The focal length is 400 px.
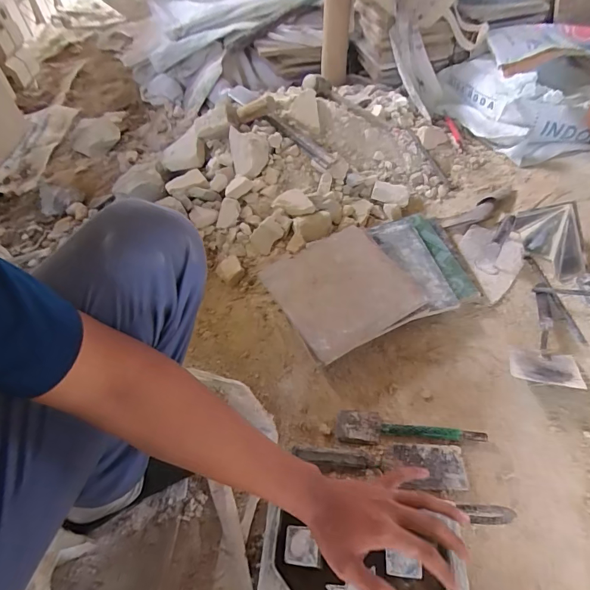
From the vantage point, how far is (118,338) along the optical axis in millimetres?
365

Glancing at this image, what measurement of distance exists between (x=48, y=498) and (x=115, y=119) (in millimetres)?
1423

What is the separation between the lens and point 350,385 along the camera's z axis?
0.755 m

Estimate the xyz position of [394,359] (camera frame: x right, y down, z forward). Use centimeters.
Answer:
(19.6, 12.6, 79.1)

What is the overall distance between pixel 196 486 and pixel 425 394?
1.394ft

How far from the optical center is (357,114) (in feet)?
3.660

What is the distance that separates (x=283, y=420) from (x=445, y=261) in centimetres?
49.1

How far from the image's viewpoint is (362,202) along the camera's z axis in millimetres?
1034

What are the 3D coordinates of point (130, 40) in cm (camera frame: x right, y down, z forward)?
(-74.6, -115.3, 182.1)

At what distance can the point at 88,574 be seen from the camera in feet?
1.938

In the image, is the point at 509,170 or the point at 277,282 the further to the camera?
the point at 509,170

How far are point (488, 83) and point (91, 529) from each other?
1.467 meters

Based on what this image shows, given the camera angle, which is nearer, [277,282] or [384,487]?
[384,487]

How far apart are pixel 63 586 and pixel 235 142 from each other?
0.980 metres

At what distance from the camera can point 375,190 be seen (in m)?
1.030

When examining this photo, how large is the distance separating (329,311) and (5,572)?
572 mm

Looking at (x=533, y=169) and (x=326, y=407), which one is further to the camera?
(x=533, y=169)

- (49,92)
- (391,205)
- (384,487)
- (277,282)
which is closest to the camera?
(384,487)

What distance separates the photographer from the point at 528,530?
579 millimetres

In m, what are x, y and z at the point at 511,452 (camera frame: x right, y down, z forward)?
(0.349, 0.254, 0.650)

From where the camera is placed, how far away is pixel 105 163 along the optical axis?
4.352 ft

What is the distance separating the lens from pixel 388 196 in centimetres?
102.6

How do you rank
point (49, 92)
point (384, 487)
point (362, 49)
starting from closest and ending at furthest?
point (384, 487) < point (362, 49) < point (49, 92)
